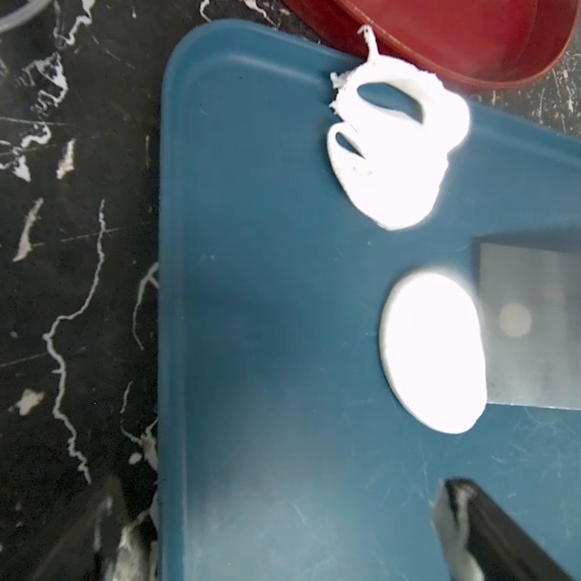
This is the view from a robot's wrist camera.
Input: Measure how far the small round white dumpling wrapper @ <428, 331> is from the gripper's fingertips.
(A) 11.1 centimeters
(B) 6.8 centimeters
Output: (A)
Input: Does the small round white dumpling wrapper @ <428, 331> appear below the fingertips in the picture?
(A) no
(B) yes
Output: (A)
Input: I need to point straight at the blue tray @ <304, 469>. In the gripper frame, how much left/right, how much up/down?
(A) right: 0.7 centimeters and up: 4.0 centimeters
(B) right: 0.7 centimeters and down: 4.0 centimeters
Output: (B)
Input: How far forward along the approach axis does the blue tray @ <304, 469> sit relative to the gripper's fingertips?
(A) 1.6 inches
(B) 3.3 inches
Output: (A)
